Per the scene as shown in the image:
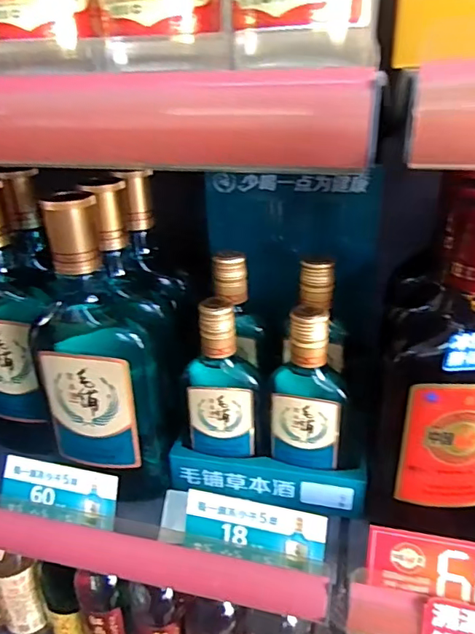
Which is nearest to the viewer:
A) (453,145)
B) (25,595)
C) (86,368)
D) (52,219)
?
(453,145)

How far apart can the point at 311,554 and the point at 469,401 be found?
0.155 m

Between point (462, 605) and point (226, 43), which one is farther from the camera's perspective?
point (462, 605)

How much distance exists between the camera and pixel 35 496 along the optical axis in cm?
40.9

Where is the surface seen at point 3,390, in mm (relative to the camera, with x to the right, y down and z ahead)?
(-211, 67, 444)

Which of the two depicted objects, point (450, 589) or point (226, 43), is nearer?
point (226, 43)

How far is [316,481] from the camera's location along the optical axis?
0.394 m

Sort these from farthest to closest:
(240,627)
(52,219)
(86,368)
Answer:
(240,627), (86,368), (52,219)

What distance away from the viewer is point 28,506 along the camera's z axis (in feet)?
1.347

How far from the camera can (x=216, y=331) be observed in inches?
14.41

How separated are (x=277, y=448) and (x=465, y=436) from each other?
0.144 m

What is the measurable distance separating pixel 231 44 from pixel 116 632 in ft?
1.907

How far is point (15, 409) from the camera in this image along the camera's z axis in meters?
0.457

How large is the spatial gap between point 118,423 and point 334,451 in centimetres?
16.9

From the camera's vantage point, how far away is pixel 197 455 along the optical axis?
0.420 meters

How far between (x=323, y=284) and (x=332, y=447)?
128 mm

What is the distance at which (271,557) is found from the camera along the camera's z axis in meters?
0.361

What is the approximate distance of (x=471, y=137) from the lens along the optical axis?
0.669 feet

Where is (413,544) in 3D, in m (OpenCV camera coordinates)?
(0.122, 0.157, 0.342)

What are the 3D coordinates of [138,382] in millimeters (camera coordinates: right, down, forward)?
(-74, 49, 370)

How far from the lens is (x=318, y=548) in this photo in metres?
0.355

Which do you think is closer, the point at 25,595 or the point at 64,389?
the point at 64,389

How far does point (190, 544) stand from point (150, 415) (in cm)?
10.1
